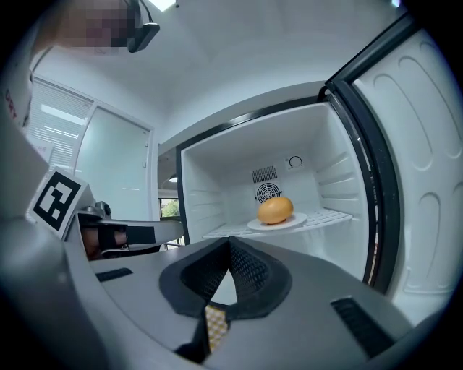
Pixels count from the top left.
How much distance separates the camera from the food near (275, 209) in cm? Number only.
23.8
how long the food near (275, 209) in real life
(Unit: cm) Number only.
9.0
